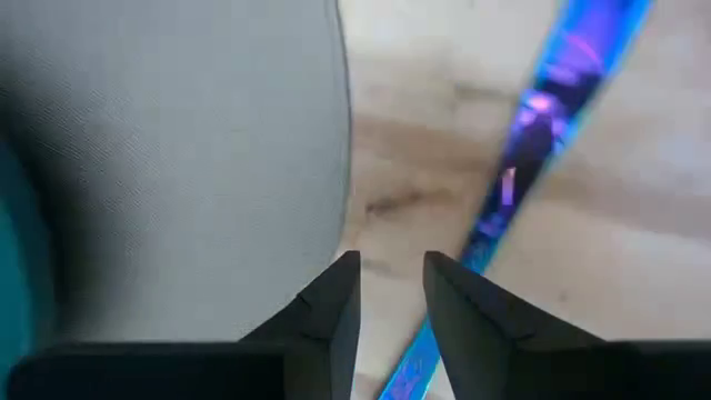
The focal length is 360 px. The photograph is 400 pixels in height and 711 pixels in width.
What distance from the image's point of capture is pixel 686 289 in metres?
0.12

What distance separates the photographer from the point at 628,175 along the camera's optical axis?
0.379 ft

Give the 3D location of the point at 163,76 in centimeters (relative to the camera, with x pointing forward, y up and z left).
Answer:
(13.2, 4.7, 7.2)

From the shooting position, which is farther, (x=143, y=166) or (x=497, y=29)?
(x=143, y=166)

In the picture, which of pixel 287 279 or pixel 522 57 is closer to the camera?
pixel 522 57

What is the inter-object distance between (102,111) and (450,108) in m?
0.13

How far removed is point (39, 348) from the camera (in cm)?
14.0

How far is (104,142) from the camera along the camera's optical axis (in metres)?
0.14

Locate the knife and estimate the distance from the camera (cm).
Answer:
(532, 146), 11.8 cm

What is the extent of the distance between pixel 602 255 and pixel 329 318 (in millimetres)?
106

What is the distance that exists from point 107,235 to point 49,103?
5.7cm

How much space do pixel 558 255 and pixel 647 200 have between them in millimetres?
32

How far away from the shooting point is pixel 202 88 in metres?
0.13

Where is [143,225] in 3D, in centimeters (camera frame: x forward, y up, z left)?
(14.8, -1.0, 8.9)

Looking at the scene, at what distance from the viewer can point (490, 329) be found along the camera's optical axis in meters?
0.06

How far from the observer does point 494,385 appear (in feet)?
0.21

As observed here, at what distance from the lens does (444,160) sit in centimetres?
12.4
